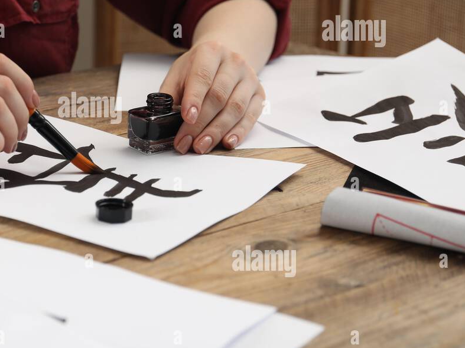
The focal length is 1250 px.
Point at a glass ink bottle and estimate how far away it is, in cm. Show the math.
Location: (154, 124)
Opposite edges: (140, 151), (169, 95)
Apparent span = √((169 - 140)² + (151 - 95)²) = 63 px
True span ≈ 4.3 cm
Distance from the camera = focal length · true span / apparent span = 1250 · 4.3 / 63 = 85.3 cm
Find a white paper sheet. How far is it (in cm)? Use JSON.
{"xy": [77, 204], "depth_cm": 74.4}
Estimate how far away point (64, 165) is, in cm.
81.6
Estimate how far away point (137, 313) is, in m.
0.62
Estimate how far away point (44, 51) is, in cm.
111.1
